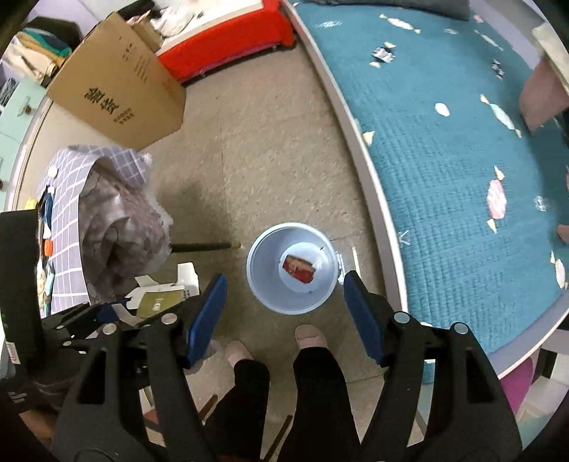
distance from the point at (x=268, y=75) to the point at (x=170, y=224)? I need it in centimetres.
104.0 centimetres

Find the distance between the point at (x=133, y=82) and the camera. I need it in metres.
0.712 metres

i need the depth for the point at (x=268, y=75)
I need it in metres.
1.078 metres

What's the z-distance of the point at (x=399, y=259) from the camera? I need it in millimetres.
386 millimetres

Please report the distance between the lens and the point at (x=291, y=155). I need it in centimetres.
93.4 centimetres

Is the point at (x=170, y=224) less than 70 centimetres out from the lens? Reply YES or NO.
YES

